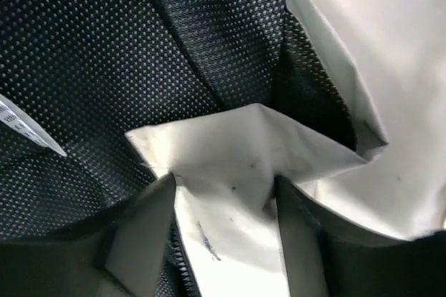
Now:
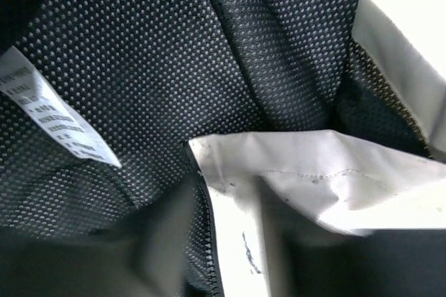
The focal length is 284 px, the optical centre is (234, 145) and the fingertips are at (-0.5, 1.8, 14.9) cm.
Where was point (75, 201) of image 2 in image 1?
[46, 190]
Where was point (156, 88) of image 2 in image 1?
[106, 74]
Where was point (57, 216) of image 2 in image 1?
[29, 204]
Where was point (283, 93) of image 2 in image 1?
[226, 69]
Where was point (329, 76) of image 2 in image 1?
[273, 46]
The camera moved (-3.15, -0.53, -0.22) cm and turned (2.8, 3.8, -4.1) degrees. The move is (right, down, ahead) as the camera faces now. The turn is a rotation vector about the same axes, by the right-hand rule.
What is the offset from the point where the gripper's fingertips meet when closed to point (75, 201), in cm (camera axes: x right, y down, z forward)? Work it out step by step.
In image 1: (46, 190)
Lens distortion: small
With the camera's turn undone = (46, 190) rotated by (-2.8, -3.8, 4.1) degrees = (12, 192)
Shift in x = 12 - 75 = -63 px
Pixels from centre = 12 - 234 = -222 px
Depth = (focal length * move right - pixels from centre * move ahead) / shift = (284 * (-3.15) - (-222) * (-0.22)) / (-63) = (-894.6 - 48.84) / (-63) = -943.44 / (-63) = 15.0 cm
Right of the camera = (x - centre x) * depth / focal length = (75 - 234) * 15.0 / 284 = -8.4 cm
Down from the camera = (y - centre y) * depth / focal length = (201 - 145) * 15.0 / 284 = 3.0 cm
From the fingertips = (right, down, depth) - fingertips = (-8.4, 3.0, 15.0) - (-0.5, 1.8, 14.9) = (-7.9, 1.2, 0.1) cm
Between the fingers? no
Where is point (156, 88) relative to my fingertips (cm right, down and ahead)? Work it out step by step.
In image 1: (106, 74)
Lens distortion: small
With the camera's turn undone = (106, 74) rotated by (-2.8, -3.8, 4.1) degrees = (89, 77)
Shift in x = 89 - 156 = -67 px
Pixels from centre = 89 - 234 = -145 px
Depth = (focal length * move right - pixels from centre * move ahead) / shift = (284 * (-3.15) - (-145) * (-0.22)) / (-67) = (-894.6 - 31.9) / (-67) = -926.5 / (-67) = 13.8 cm
Right of the camera = (x - centre x) * depth / focal length = (156 - 234) * 13.8 / 284 = -3.8 cm
Down from the camera = (y - centre y) * depth / focal length = (88 - 145) * 13.8 / 284 = -2.8 cm
From the fingertips = (right, down, depth) - fingertips = (-3.8, -2.8, 13.8) - (-0.5, 1.8, 14.9) = (-3.3, -4.6, -1.1) cm
Between the fingers? no
